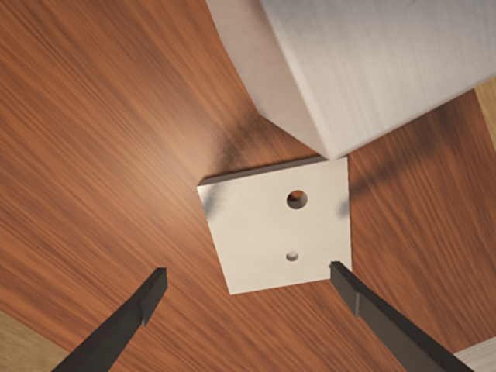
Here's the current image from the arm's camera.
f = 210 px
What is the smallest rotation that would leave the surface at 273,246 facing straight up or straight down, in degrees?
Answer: 0 deg
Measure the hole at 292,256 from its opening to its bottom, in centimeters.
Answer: 0.7 centimeters
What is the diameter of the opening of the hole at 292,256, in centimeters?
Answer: 1.3 centimeters
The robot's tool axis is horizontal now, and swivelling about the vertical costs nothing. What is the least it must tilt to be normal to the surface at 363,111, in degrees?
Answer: 90 deg
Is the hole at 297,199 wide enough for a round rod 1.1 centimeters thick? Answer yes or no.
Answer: yes
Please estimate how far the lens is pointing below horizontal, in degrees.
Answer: 69 deg
